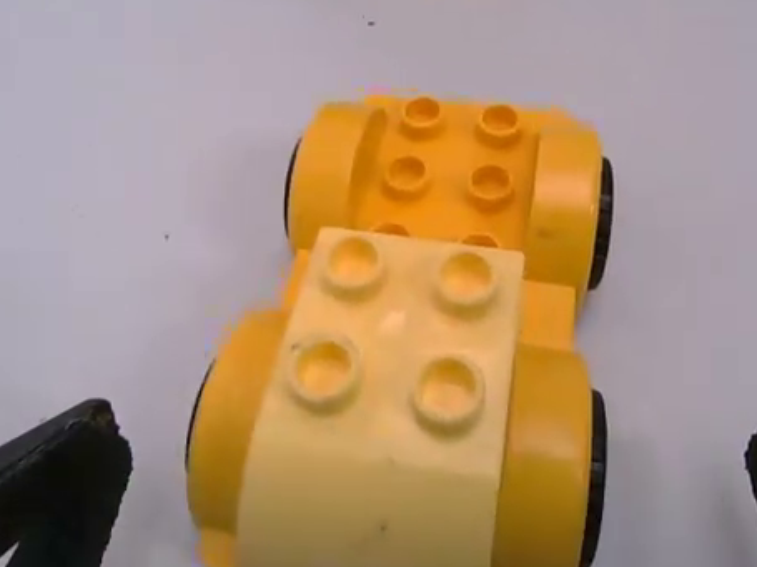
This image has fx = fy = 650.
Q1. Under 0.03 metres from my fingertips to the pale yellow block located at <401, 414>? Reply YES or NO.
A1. YES.

